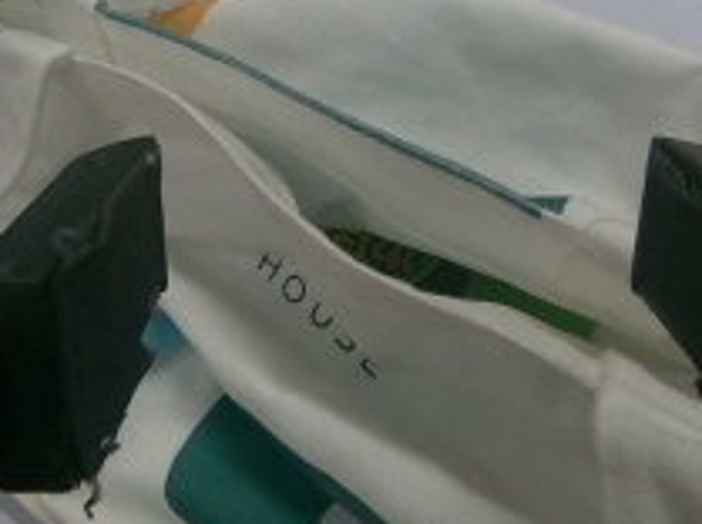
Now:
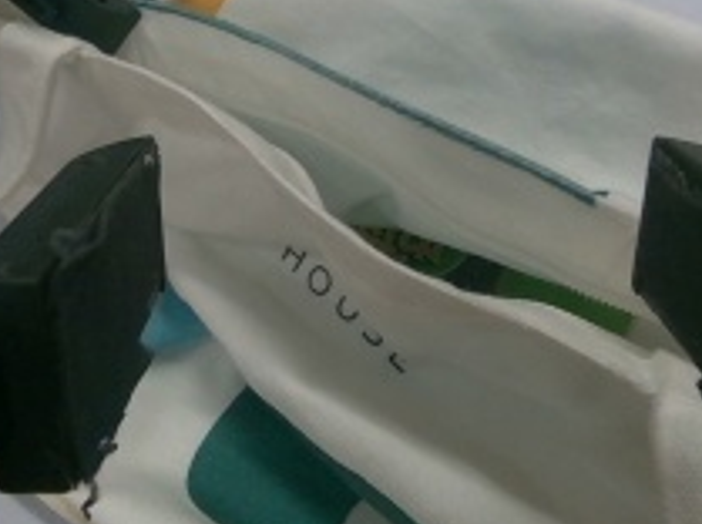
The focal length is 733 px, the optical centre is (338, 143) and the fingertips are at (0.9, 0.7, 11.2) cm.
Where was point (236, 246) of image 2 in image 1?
[214, 255]
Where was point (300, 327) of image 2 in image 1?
[275, 334]
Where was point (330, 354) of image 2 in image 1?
[305, 359]
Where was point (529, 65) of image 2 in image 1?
[494, 78]
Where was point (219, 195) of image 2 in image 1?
[199, 201]
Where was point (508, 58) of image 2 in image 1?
[475, 72]
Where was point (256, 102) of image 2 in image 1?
[231, 114]
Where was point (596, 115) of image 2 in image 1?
[558, 125]
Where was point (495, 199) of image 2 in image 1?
[455, 207]
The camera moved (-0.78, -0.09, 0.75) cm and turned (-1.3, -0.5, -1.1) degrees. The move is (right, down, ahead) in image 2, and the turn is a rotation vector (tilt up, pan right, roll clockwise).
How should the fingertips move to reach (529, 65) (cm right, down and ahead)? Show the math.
Same point in image 1: (494, 78)
Lens distortion: small
Without the rotation = (494, 78) rotated by (1.3, 0.5, 1.1) degrees = (502, 64)
Disparity in x = 502 - 529 = -27 px
Pixels from centre = 502 - 338 = 164 px
Depth = (focal length * move right - pixels from centre * move ahead) / disparity = (733 * (-0.78) - 164 * 0.75) / (-27) = (-571.74 - 123) / (-27) = -694.74 / (-27) = 25.7 cm
Right of the camera = (x - centre x) * depth / focal length = (529 - 338) * 25.7 / 733 = 6.7 cm
Down from the camera = (y - centre y) * depth / focal length = (65 - 143) * 25.7 / 733 = -2.7 cm
Offset = (right, down, depth) - fingertips = (6.7, -2.7, 25.7) - (0.9, 0.7, 11.2) = (5.8, -3.4, 14.5) cm
Between the fingers? no
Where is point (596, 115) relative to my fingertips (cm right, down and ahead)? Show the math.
Same point in image 1: (558, 125)
Lens distortion: small
Without the rotation = (558, 125) rotated by (1.3, 0.5, 1.1) degrees = (566, 113)
Disparity in x = 566 - 596 = -30 px
Pixels from centre = 566 - 338 = 228 px
Depth = (focal length * move right - pixels from centre * move ahead) / disparity = (733 * (-0.78) - 228 * 0.75) / (-30) = (-571.74 - 171) / (-30) = -742.74 / (-30) = 24.8 cm
Right of the camera = (x - centre x) * depth / focal length = (596 - 338) * 24.8 / 733 = 8.7 cm
Down from the camera = (y - centre y) * depth / focal length = (115 - 143) * 24.8 / 733 = -0.9 cm
Offset = (right, down, depth) - fingertips = (8.7, -0.9, 24.8) - (0.9, 0.7, 11.2) = (7.8, -1.6, 13.6) cm
Between the fingers? no
